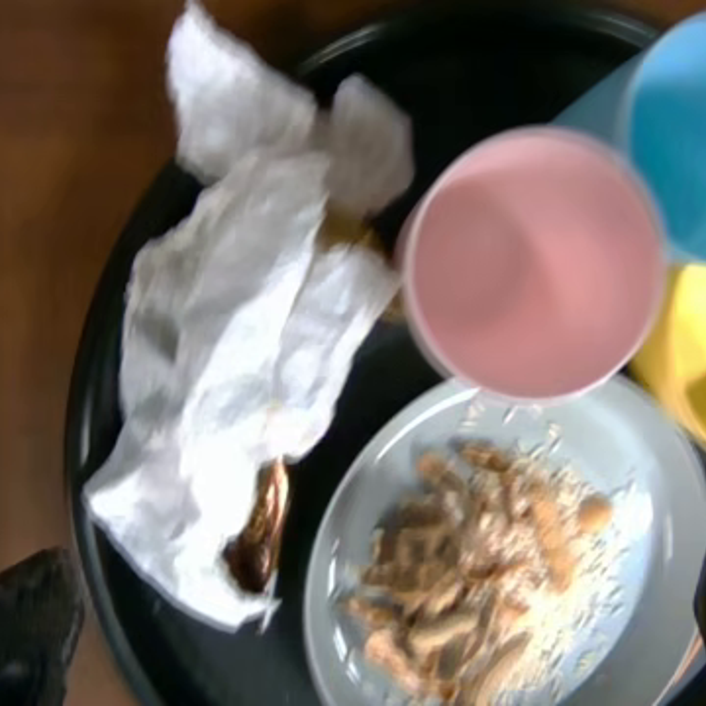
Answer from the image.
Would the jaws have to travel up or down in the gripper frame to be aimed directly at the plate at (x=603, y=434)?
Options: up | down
down
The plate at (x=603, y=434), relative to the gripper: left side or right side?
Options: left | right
right
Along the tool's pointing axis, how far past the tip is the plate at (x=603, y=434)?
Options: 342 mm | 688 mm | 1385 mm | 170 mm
170 mm
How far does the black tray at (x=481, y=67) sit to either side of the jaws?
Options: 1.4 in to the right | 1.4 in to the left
1.4 in to the right
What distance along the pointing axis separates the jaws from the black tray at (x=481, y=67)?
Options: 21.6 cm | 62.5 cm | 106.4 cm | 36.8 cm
21.6 cm
